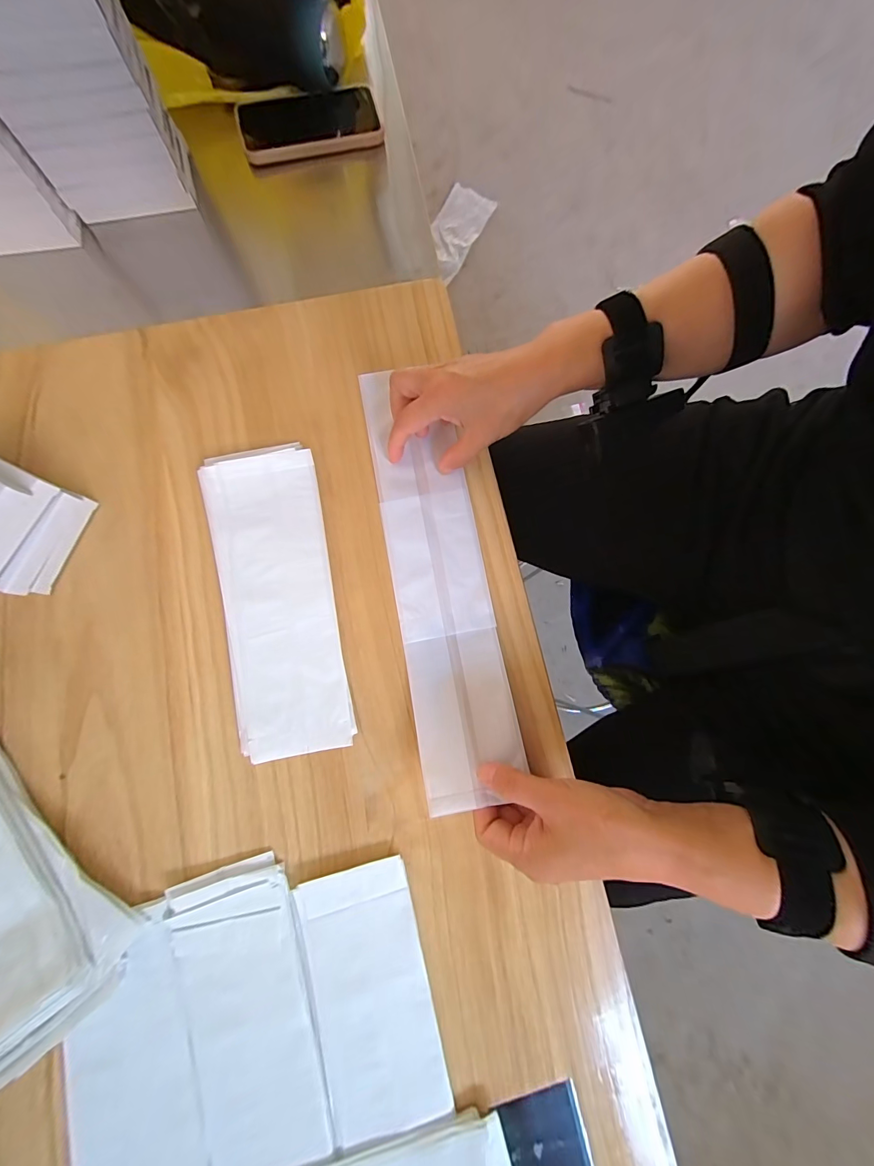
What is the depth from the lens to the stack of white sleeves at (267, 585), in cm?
32.7
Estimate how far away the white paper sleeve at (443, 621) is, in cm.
33.0
